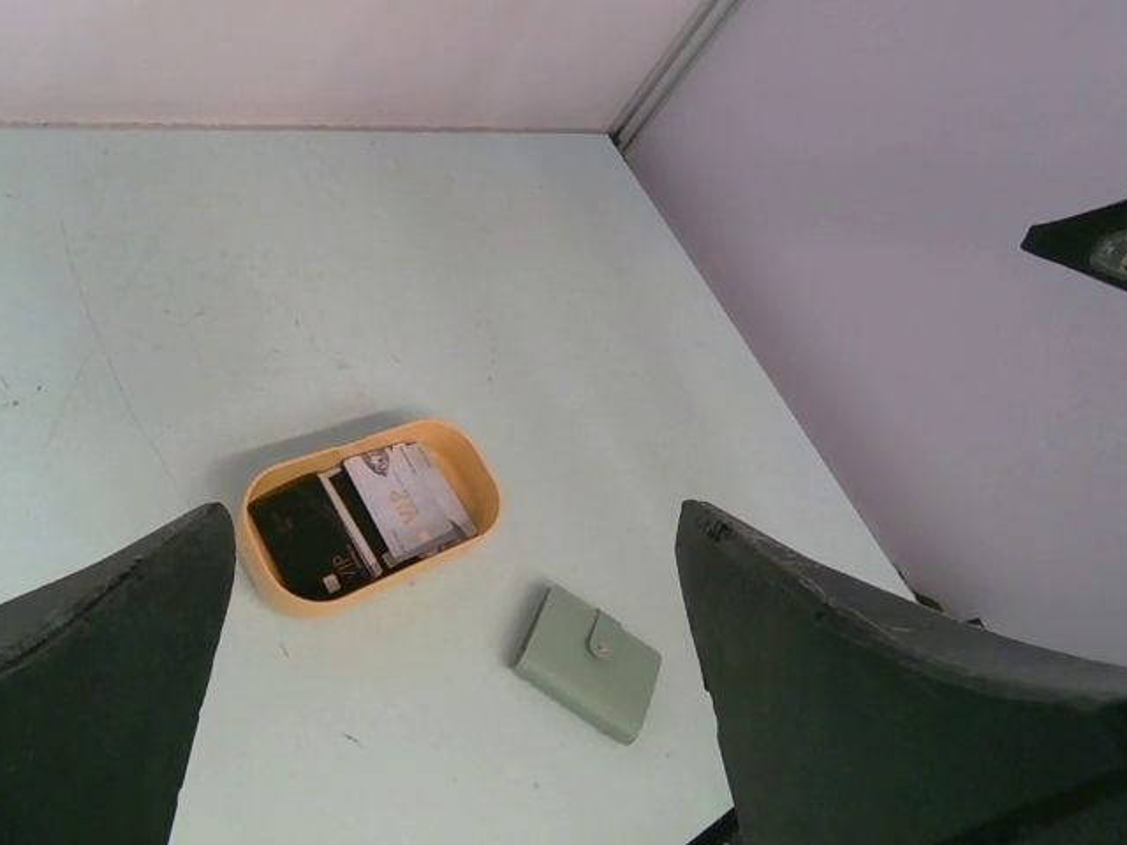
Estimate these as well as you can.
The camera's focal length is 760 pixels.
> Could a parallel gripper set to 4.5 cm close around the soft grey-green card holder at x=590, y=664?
no
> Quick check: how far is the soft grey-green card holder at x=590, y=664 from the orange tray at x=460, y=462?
approx. 18.0 cm
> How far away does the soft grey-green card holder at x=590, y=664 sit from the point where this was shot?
approx. 55.9 cm
